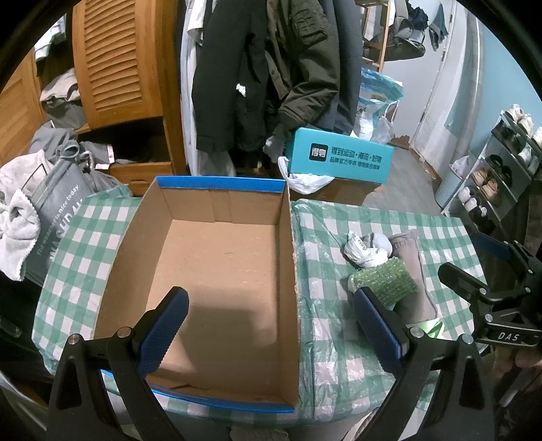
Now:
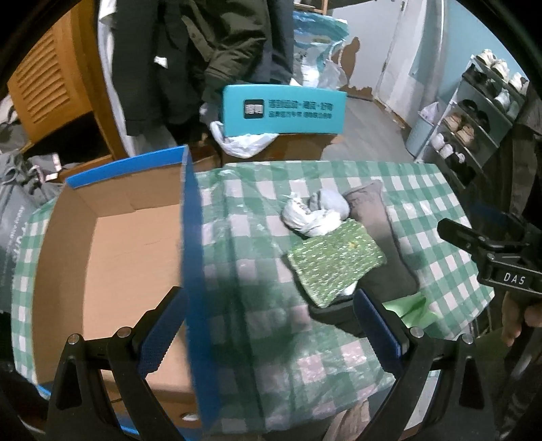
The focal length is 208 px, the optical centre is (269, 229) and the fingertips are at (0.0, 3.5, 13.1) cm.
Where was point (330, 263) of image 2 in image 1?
[380, 287]
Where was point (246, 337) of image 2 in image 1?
[311, 339]
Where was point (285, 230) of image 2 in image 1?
[343, 260]
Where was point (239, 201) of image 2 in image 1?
[311, 232]
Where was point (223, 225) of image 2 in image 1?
[298, 249]
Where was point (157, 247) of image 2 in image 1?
[235, 258]
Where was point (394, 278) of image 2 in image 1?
[420, 307]
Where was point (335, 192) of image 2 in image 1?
[383, 235]
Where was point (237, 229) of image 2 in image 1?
[310, 254]
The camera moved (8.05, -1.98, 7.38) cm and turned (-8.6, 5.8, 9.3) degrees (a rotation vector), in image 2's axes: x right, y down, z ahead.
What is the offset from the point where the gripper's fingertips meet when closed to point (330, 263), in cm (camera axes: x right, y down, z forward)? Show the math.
In image 1: (380, 287)
Lens distortion: too large to triangulate
Depth ~ 23.1 cm
Right of the camera ~ 7.1 cm
Down from the camera ~ 4.0 cm
From the fingertips = (right, down, depth) - fingertips = (7.1, 4.0, 23.1) - (0.0, 3.5, 13.1) = (7.1, 0.5, 10.0) cm
If I closed now, would that point be between the fingertips? no
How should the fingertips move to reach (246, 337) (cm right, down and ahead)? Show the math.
In image 1: (311, 339)
Lens distortion: too large to triangulate
Depth ~ 21.8 cm
Right of the camera ~ -2.7 cm
Down from the camera ~ 12.6 cm
From the fingertips = (right, down, depth) - fingertips = (-2.7, 12.6, 21.8) - (0.0, 3.5, 13.1) = (-2.7, 9.1, 8.7) cm
If I closed now, would that point be between the fingertips? no
